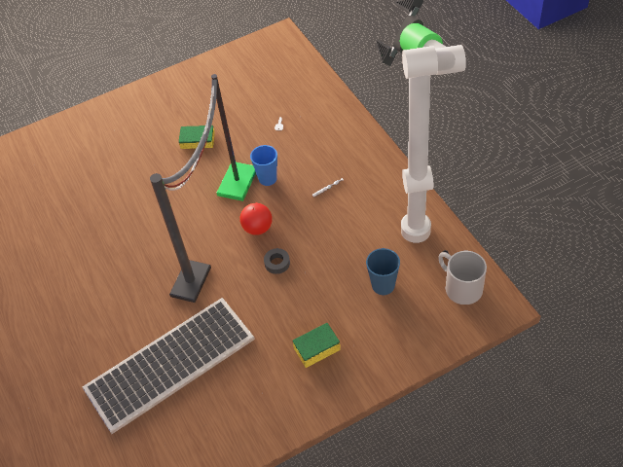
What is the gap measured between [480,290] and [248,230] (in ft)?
1.805

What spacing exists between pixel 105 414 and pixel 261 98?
37.92 inches

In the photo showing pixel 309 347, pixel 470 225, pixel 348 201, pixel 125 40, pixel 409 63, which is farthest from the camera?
pixel 125 40

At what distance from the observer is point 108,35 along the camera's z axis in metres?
3.958

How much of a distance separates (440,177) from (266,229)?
1.442 meters

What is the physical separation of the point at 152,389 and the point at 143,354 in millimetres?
88

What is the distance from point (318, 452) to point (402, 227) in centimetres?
100.7

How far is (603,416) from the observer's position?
2692 mm

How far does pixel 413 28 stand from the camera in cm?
183.3

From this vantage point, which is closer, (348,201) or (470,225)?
(348,201)

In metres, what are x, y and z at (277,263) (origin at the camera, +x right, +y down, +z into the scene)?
(-0.078, 0.069, 1.999)

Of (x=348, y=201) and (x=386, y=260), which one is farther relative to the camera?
(x=348, y=201)

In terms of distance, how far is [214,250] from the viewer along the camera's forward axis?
203.4cm

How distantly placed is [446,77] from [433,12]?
0.425 meters

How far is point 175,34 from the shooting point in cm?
392.8

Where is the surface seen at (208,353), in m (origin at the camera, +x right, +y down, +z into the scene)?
(-0.221, 0.259, 1.851)

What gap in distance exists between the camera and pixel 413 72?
160.6 cm

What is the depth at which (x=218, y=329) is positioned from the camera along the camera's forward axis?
1885mm

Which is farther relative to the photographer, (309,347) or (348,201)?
(348,201)

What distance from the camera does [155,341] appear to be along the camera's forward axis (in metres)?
1.881

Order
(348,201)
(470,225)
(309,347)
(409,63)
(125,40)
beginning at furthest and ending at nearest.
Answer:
1. (125,40)
2. (470,225)
3. (348,201)
4. (309,347)
5. (409,63)

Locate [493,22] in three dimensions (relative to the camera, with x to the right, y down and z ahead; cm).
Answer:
(80.6, -93.6, 381.7)

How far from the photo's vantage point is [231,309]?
1.916m
